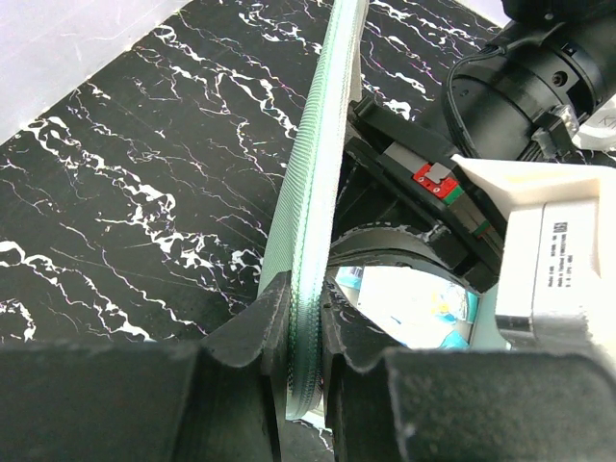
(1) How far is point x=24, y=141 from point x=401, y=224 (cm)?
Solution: Just about 50.4 cm.
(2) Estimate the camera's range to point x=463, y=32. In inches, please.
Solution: I'd say 24.0 in.
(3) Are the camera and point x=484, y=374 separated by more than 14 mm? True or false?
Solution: True.
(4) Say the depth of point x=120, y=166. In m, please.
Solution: That's 0.458 m.
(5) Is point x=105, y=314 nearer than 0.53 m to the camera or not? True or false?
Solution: True.
